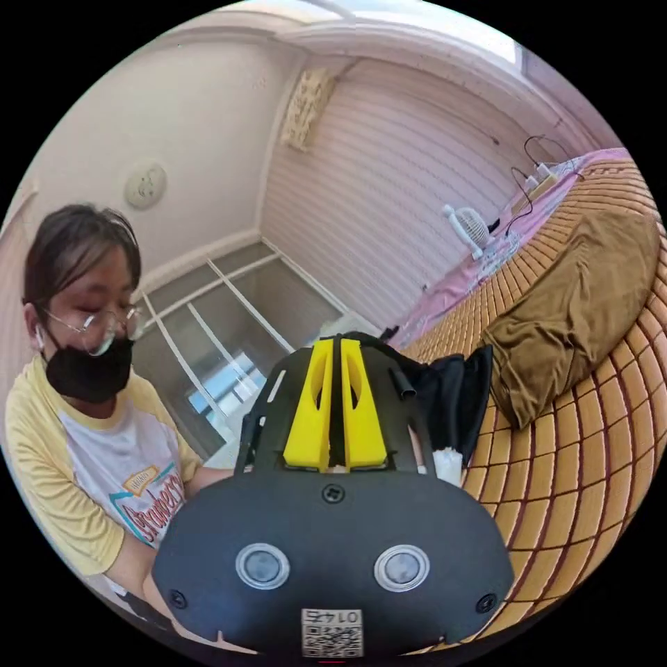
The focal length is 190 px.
how far away is the spot at pixel <428, 185> from the camera in this shot
Answer:
1.25 m
What is the Euclidean distance between the spot at pixel <428, 185> and the spot at pixel <222, 401>?
Answer:
2.79 m
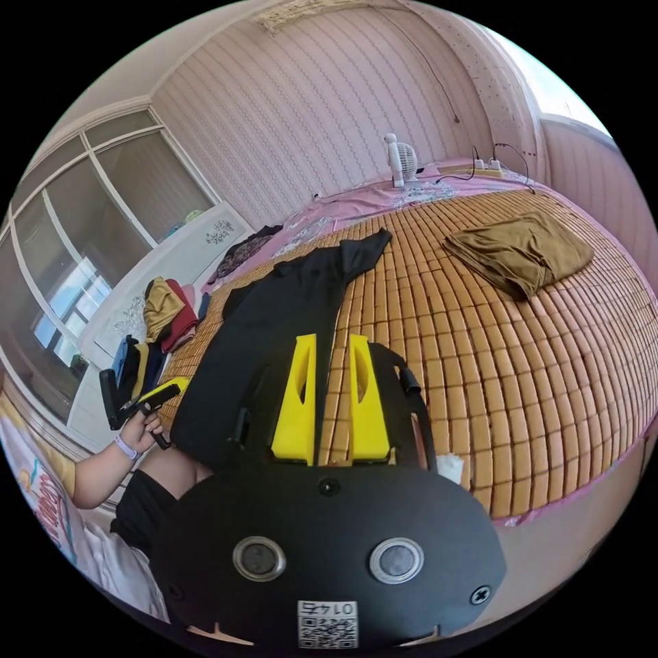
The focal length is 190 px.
how far away is the spot at pixel <271, 318> from the camera in this shot
Answer:
0.51 m
What is the Euclidean distance between the spot at pixel <253, 173> and the spot at pixel <370, 234>?
Answer:
1.81 m
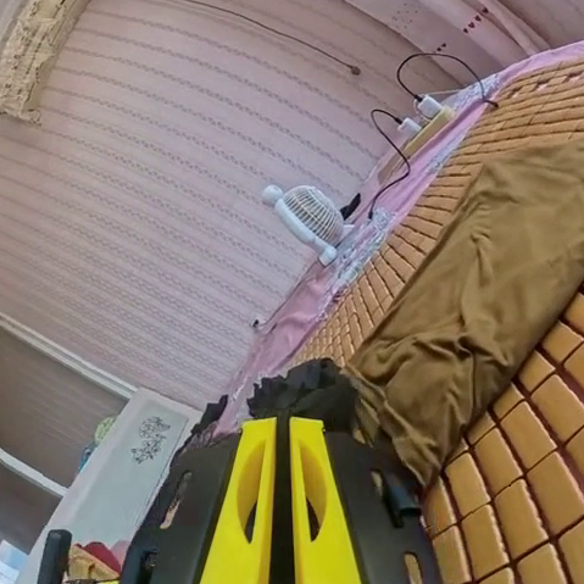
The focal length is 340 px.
how far away is the spot at pixel <506, 150> from the camera in this shot
Answer:
0.44 m
What is the Euclidean distance between the spot at pixel <506, 150> and the spot at pixel <48, 193>?
Answer:
2.42 m
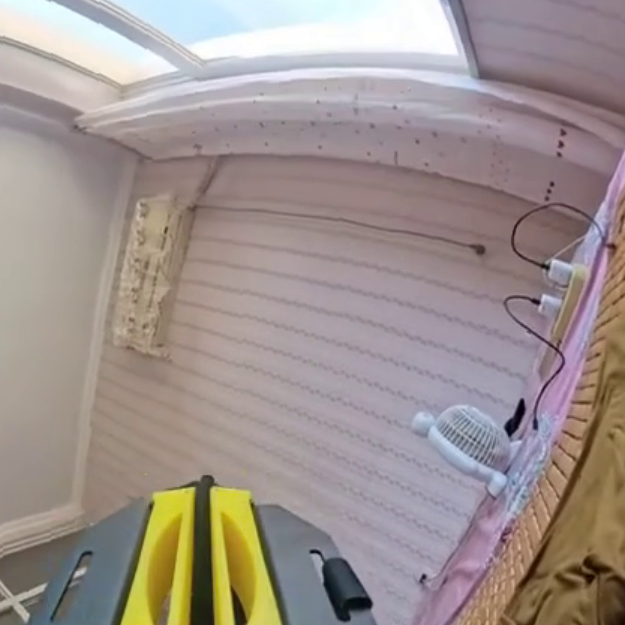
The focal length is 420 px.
how far away is the spot at pixel <305, 466> from the camera in this shot
Answer:
2.13 m
What is the Euclidean distance between the spot at pixel <305, 466> and the spot at pixel <367, 180>?
Answer:
1.51 m
